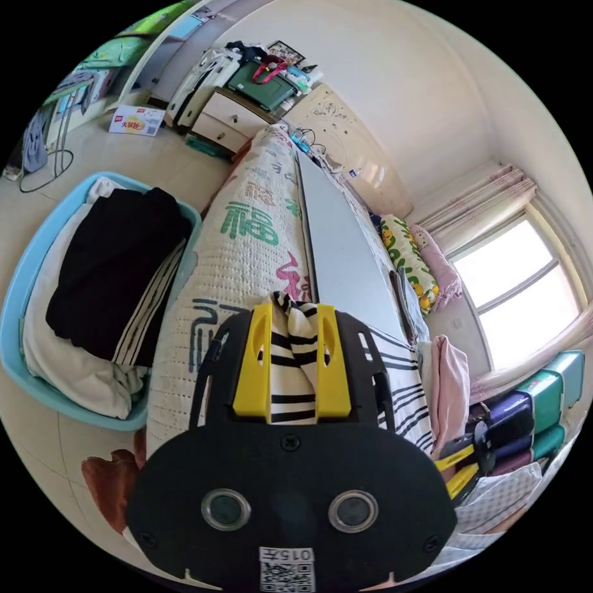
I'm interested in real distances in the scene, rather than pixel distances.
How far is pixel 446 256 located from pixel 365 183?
1655 millimetres

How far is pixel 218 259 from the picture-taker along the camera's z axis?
0.248m

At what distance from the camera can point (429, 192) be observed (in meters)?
2.293

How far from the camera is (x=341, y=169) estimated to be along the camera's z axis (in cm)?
165.5

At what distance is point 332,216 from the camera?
0.705 m

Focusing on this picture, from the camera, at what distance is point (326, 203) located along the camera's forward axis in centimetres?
75.6

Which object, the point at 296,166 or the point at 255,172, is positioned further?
the point at 296,166

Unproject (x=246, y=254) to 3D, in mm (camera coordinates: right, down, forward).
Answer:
(-80, -67, 275)

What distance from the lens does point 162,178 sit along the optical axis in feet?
2.864

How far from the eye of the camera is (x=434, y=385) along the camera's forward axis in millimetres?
558

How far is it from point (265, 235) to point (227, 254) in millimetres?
102

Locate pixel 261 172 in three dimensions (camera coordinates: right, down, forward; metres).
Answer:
(-0.119, -0.419, 0.515)

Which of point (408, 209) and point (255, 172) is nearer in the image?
point (255, 172)

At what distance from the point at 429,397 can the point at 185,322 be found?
2.840 ft

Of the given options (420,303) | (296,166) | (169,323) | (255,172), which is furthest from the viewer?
(420,303)

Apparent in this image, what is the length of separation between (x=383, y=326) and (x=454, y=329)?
2125mm

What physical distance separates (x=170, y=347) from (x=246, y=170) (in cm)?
56.4

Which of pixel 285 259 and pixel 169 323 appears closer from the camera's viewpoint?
pixel 169 323

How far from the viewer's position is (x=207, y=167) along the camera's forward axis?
4.033ft

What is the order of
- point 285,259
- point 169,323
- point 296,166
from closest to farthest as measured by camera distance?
point 169,323, point 285,259, point 296,166

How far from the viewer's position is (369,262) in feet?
2.606

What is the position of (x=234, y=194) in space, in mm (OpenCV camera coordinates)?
(-147, -241, 371)

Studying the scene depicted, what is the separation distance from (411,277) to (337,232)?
55.51 inches
